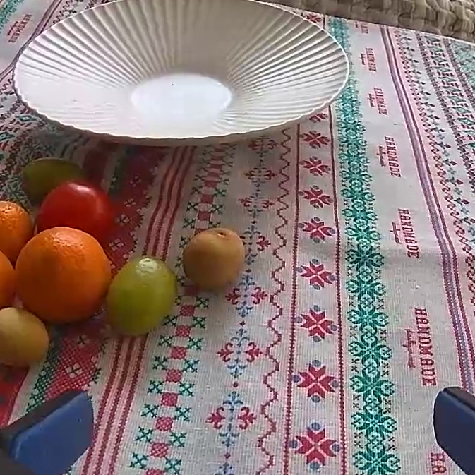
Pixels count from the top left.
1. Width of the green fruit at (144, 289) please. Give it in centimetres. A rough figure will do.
~3 centimetres
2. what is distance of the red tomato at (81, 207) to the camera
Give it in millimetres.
~227 millimetres
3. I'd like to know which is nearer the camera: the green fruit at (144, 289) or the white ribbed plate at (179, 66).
the green fruit
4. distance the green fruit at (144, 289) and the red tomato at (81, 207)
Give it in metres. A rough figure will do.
~0.05 metres
